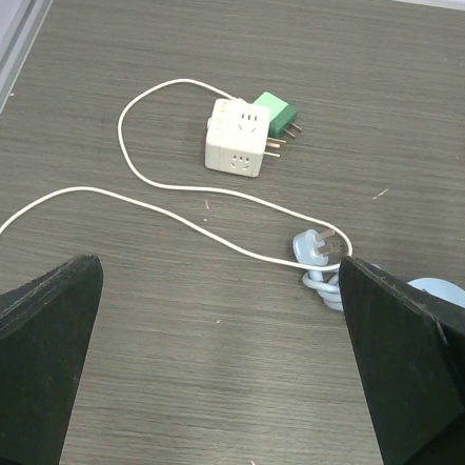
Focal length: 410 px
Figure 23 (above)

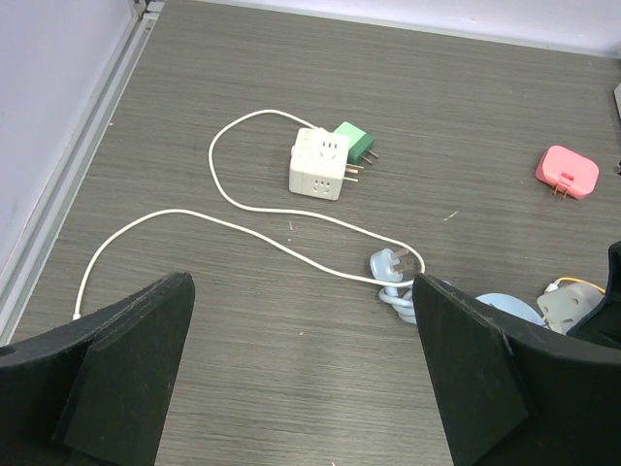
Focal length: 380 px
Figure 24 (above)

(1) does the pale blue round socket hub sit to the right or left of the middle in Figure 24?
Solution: right
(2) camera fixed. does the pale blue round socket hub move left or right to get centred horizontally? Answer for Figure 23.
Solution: left
